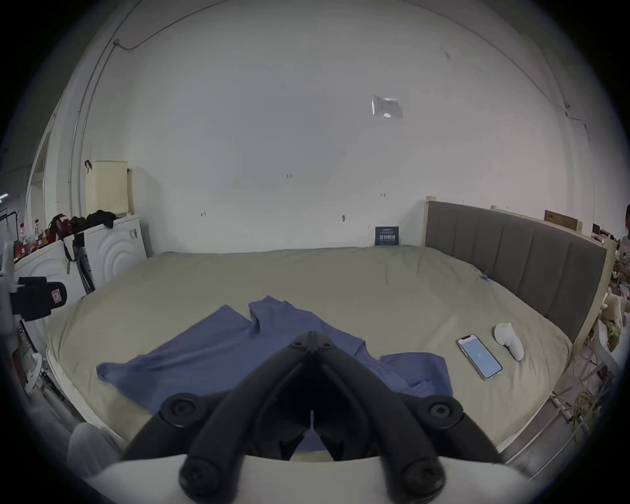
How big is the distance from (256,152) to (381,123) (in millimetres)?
841

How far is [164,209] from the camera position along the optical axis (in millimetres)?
1123

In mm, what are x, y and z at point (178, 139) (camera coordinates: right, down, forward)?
(-1013, -835, 973)

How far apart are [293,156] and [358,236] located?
0.674m

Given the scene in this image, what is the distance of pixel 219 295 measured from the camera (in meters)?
0.607

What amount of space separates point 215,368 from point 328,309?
0.346 m

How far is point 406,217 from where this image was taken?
1188 millimetres

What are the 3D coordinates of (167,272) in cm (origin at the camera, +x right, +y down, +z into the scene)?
(-78.8, 10.7, 79.5)

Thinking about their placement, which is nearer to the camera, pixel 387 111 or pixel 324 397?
pixel 324 397

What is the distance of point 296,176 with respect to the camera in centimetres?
110.2

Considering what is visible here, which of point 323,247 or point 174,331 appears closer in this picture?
point 174,331

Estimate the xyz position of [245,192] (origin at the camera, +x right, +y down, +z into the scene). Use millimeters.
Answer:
(-453, -389, 1119)

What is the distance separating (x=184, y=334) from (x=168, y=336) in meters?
0.060

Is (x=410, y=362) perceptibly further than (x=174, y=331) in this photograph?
No

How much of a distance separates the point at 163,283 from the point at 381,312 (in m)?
0.903

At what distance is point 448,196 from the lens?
1.142 metres

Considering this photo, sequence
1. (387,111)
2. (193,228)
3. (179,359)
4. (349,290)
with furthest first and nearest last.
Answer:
(193,228)
(387,111)
(349,290)
(179,359)

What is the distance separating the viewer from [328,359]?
0.076 m

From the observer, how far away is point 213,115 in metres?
0.944

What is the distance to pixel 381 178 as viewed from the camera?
111.2 cm

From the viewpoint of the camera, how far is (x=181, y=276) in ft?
2.497

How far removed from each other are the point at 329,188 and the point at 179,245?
1201 mm

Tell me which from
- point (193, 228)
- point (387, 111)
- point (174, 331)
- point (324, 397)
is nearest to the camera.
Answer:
point (324, 397)
